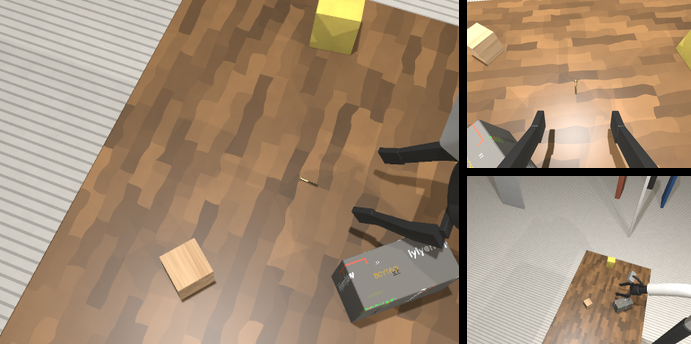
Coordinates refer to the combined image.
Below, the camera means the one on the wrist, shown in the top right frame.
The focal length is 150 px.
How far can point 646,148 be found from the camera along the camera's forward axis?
194mm

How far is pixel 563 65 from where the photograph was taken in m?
0.258

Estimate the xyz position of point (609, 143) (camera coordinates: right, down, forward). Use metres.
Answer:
(0.042, 0.081, 0.198)

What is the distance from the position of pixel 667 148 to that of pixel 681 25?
25.0 centimetres

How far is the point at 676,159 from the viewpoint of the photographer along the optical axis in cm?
18.7

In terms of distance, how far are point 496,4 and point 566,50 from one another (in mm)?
221

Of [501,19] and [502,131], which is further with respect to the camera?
[501,19]

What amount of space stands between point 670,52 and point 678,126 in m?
0.137

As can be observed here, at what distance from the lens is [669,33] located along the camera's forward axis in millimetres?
290

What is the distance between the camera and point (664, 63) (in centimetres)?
25.7

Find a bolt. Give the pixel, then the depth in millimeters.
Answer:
(575, 86), 234 millimeters

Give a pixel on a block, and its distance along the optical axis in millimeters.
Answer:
(483, 43), 234 millimeters

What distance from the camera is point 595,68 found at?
25.4 cm

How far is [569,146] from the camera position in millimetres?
197

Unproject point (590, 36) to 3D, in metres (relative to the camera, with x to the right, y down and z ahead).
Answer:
(0.022, -0.095, 0.289)

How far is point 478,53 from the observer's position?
9.28 inches

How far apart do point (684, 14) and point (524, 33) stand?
0.344 meters

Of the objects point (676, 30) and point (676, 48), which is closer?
point (676, 48)

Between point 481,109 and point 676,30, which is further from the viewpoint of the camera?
point 676,30
